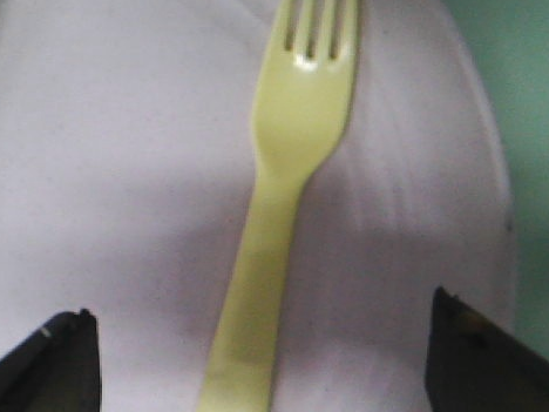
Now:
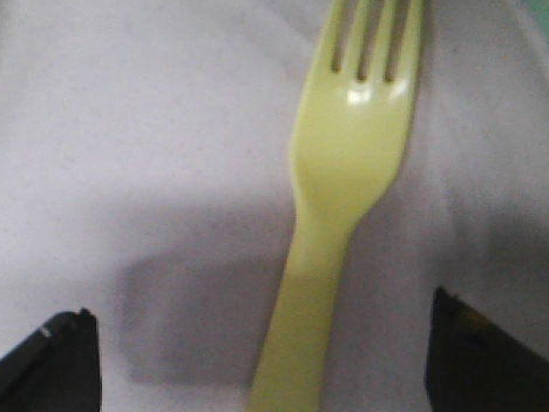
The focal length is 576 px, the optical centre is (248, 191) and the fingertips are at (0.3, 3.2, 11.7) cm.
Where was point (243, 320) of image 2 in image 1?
[211, 268]
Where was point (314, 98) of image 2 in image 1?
[271, 73]
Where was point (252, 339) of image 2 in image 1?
[219, 282]
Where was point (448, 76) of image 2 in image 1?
[382, 54]
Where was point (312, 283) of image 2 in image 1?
[270, 232]
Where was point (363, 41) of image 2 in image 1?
[310, 24]
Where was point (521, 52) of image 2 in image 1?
[439, 33]
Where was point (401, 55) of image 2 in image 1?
[343, 36]
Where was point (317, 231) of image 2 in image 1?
[274, 188]
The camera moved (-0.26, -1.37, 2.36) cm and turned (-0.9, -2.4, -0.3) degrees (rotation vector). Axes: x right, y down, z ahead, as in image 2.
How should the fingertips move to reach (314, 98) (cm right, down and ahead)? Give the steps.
Match in image 1: (271, 73)
Lens distortion: small
Corrected for the turn = (271, 73) rotated by (0.9, 2.4, 0.3) degrees = (296, 63)
Disparity in y = 63 - 98 = -35 px
Pixels from centre = 63 - 191 = -128 px
Depth = (focal length * move down - pixels from centre * move ahead) / disparity = (576 * (-1.37) - (-128) * 2.36) / (-35) = (-789.12 - (-302.08)) / (-35) = -487.04 / (-35) = 13.9 cm
Right of the camera = (x - centre x) * depth / focal length = (314 - 248) * 13.9 / 576 = 1.6 cm
Down from the camera = (y - centre y) * depth / focal length = (98 - 191) * 13.9 / 576 = -2.2 cm
Offset = (right, down, depth) - fingertips = (1.6, -2.2, 13.9) - (0.3, 3.2, 11.7) = (1.3, -5.4, 2.2) cm
Between the fingers? no
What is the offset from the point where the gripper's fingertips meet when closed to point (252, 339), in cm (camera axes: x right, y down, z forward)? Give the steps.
Match in image 1: (219, 282)
Lens distortion: small
Corrected for the turn = (219, 282) rotated by (0.9, 2.4, 0.3) degrees = (243, 273)
Disparity in y = 273 - 339 = -66 px
Pixels from centre = 273 - 191 = 82 px
Depth = (focal length * move down - pixels from centre * move ahead) / disparity = (576 * (-1.37) - 82 * 2.36) / (-66) = (-789.12 - 193.52) / (-66) = -982.64 / (-66) = 14.9 cm
Right of the camera = (x - centre x) * depth / focal length = (252 - 248) * 14.9 / 576 = 0.1 cm
Down from the camera = (y - centre y) * depth / focal length = (339 - 191) * 14.9 / 576 = 3.8 cm
Offset = (right, down, depth) - fingertips = (0.1, 3.8, 14.9) - (0.3, 3.2, 11.7) = (-0.2, 0.6, 3.2) cm
Between the fingers? no
